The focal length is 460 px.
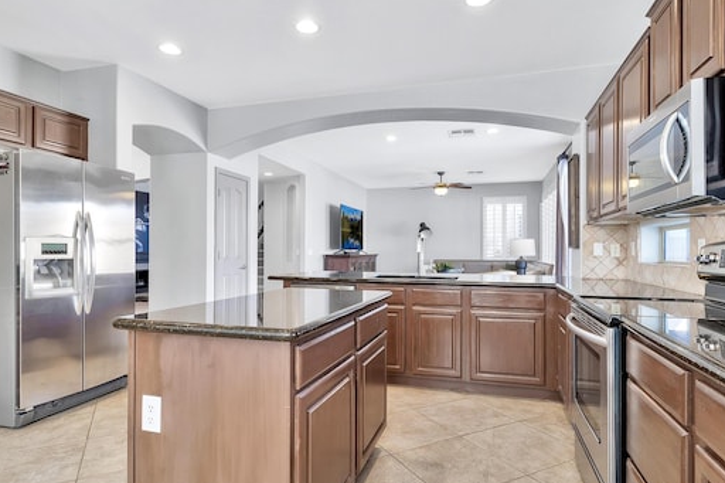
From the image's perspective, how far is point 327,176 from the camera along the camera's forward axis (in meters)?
8.54

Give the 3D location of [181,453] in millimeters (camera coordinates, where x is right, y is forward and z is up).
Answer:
(-589, 1459, -694)

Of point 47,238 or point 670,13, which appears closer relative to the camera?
point 670,13

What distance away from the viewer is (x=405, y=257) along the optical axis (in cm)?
1098

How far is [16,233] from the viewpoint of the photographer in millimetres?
2850

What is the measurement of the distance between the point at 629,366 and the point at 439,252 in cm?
910

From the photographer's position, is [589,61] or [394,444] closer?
[394,444]

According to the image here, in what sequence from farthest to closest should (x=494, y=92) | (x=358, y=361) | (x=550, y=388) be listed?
(x=494, y=92) > (x=550, y=388) > (x=358, y=361)

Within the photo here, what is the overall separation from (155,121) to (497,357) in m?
3.57

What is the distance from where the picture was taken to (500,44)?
3.44 m

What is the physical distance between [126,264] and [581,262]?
372 centimetres

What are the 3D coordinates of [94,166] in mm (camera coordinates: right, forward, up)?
(-1949, 3341, 540)

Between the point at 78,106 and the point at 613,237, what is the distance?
15.0ft

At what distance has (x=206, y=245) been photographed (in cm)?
491

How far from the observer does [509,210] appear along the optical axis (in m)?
10.2

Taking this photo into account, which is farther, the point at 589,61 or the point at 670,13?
the point at 589,61

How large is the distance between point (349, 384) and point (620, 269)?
282 cm

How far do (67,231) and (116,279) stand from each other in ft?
1.72

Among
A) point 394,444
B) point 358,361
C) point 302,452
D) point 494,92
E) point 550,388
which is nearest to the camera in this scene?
point 302,452

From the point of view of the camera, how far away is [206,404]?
1448 millimetres

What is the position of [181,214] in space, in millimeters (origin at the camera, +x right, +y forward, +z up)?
(-1981, 5028, 287)

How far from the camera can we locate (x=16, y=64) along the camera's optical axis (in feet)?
11.8

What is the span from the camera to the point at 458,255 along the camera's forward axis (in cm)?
1055
